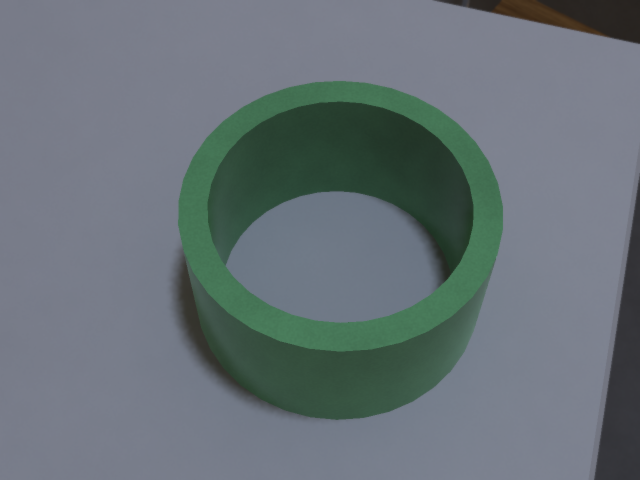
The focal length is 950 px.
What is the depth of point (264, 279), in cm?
31.3
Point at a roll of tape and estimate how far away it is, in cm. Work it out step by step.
Location: (341, 157)
Opposite edges: (312, 83), (382, 412)
Apparent size = sqrt((382 - 312)^2 + (412 - 83)^2) = 336 px
True size: about 10.3 cm
Distance = focal length * true size / apparent size = 950 * 10.3 / 336 = 29.1 cm
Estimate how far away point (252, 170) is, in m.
0.302
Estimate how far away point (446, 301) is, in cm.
25.5
